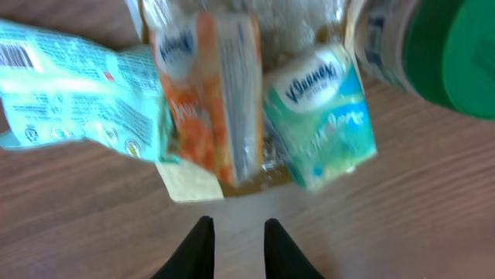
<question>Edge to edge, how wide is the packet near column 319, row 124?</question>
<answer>About 0.055 meters.</answer>
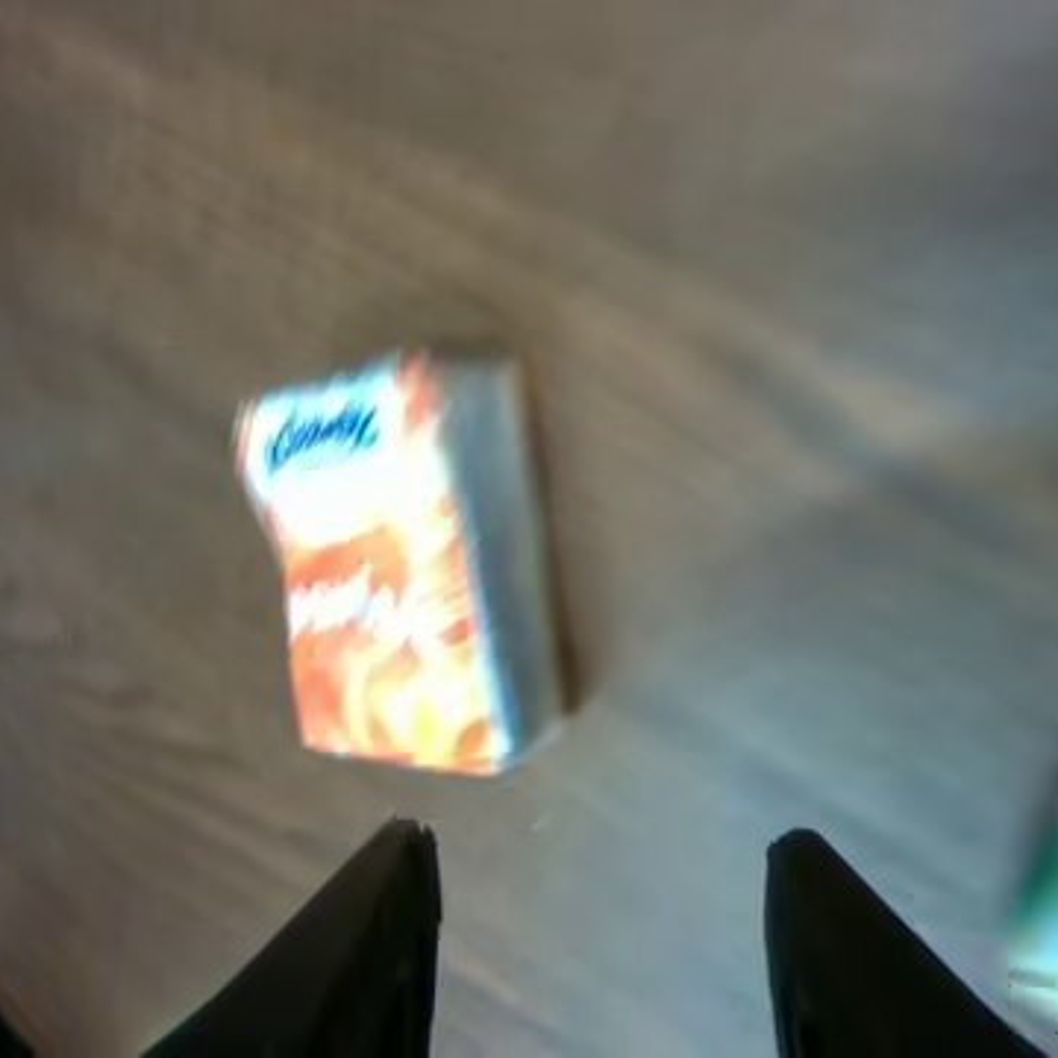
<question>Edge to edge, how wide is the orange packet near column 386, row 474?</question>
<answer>About 0.048 meters.</answer>
